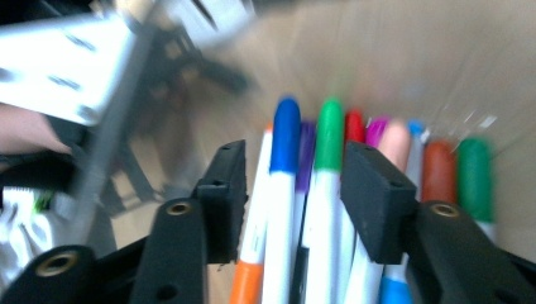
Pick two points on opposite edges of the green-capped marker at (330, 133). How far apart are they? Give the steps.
Real size ≈ 1.5 cm
Edges: (318, 133), (343, 135)
Size in pixels = √((343 − 318)² + (135 − 133)²) = 25 px
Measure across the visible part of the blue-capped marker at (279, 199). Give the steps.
Real size ≈ 1.3 cm
Edges: (271, 199), (294, 200)
Size in pixels = √((294 − 271)² + (200 − 199)²) = 23 px
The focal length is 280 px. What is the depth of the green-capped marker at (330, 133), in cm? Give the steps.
Depth = focal length × real size ÷ size in pixels = 280 × 1.5 ÷ 25 = 16.8 cm
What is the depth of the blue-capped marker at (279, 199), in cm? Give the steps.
Depth = focal length × real size ÷ size in pixels = 280 × 1.3 ÷ 23 = 15.8 cm
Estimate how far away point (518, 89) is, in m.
0.16
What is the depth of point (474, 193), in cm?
14.0
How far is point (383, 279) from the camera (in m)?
0.14
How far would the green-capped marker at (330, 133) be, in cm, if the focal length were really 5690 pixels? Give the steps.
Depth = focal length × real size ÷ size in pixels = 5690 × 1.5 ÷ 25 = 341.4 cm
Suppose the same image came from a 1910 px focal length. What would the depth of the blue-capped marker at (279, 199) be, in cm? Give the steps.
Depth = focal length × real size ÷ size in pixels = 1910 × 1.3 ÷ 23 = 108.0 cm
